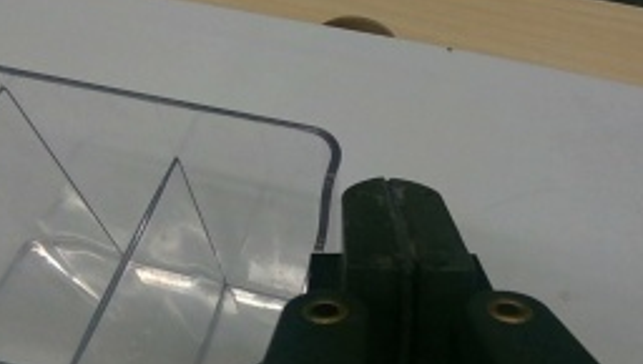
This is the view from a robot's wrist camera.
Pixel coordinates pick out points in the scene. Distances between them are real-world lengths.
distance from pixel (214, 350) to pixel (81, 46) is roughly seven inches
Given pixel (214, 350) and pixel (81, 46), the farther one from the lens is pixel (81, 46).
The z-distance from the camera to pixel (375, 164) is nine inches.
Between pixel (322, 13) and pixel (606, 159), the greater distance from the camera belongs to pixel (322, 13).
